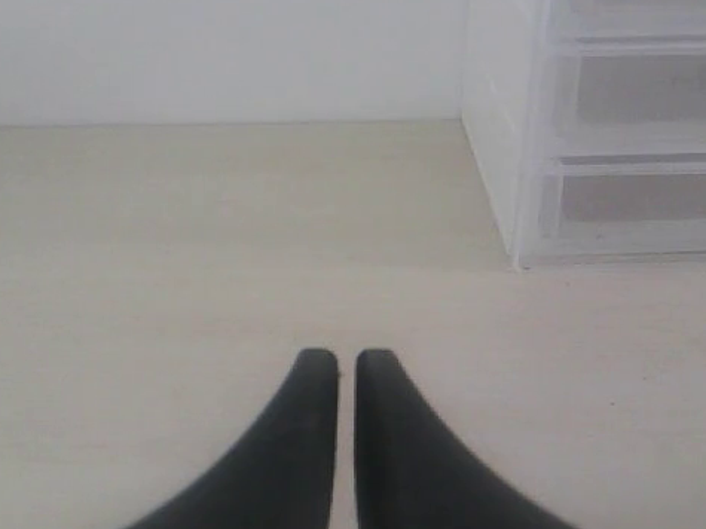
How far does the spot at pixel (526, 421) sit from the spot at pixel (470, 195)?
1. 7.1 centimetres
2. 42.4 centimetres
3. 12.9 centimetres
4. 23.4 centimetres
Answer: 4
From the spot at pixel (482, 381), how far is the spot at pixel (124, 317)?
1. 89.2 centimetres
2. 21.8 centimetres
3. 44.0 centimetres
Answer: 2
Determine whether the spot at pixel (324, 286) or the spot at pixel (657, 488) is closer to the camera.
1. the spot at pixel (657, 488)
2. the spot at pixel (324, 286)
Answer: 1
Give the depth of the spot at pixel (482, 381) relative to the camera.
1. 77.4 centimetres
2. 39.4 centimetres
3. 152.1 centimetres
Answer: 2
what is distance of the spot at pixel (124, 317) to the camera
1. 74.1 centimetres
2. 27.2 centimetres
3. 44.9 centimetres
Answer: 3
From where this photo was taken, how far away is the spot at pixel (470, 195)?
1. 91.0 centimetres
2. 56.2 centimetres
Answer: 2
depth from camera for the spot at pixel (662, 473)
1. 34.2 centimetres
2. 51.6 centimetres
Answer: 1
